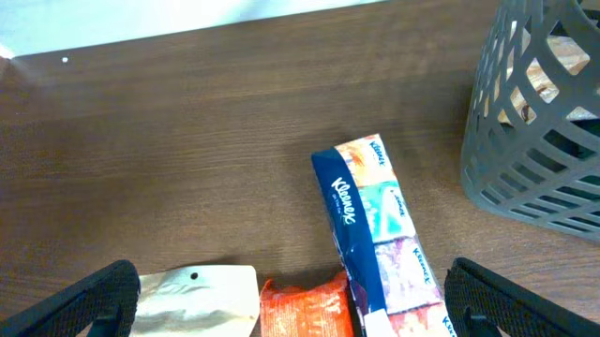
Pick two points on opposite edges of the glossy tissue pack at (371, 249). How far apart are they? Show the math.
Physical size: about 6.9 cm
Edge pixels: (341, 260), (416, 234)
Size in pixels = sqrt((416 - 341)^2 + (260 - 234)^2) = 79 px
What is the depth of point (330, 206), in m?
0.28
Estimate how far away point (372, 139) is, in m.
0.30
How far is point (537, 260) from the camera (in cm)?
28.9
